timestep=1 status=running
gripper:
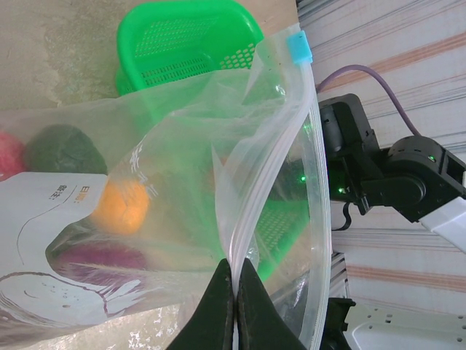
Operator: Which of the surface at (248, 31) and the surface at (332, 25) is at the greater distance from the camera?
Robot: The surface at (332, 25).
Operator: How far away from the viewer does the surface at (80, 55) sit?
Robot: 14 inches.
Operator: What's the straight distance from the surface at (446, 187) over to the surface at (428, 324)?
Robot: 11 inches.
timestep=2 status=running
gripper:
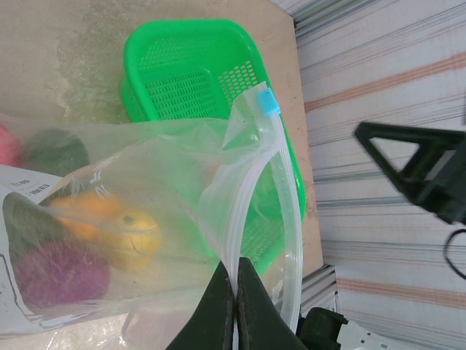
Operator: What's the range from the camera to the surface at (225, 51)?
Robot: 19 inches.
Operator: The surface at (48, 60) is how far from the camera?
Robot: 13 inches.
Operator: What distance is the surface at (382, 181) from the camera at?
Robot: 29 inches.
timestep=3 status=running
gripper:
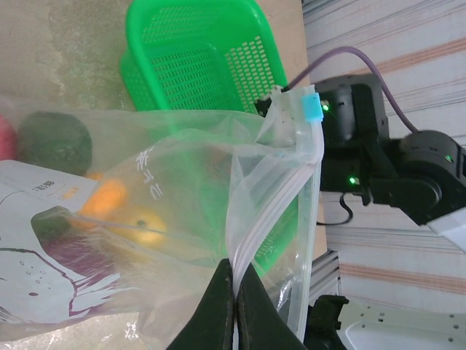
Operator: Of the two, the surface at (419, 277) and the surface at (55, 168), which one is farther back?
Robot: The surface at (419, 277).
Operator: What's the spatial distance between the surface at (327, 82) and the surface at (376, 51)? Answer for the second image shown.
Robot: 6 inches.
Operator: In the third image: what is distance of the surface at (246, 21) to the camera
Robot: 18 inches.
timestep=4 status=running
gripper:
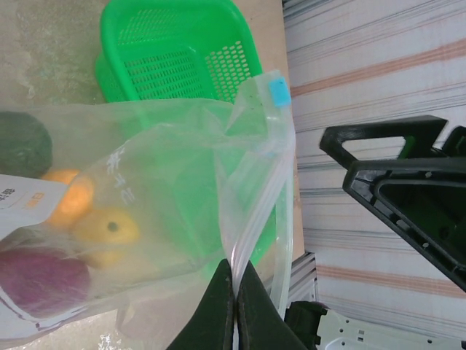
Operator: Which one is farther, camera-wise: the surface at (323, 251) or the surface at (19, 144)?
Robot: The surface at (323, 251).
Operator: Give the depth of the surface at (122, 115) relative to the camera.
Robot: 13 inches.
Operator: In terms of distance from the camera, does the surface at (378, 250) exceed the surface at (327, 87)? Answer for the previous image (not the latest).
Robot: Yes.
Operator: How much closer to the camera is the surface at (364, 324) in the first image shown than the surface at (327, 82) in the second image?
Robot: 14 inches.
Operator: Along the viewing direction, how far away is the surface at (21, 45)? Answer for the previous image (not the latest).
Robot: 11 inches.
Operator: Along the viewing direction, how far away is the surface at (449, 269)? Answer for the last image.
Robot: 6 inches.
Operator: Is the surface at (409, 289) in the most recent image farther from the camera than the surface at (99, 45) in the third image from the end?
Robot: Yes.
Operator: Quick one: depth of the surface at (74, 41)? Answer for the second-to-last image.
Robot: 13 inches.
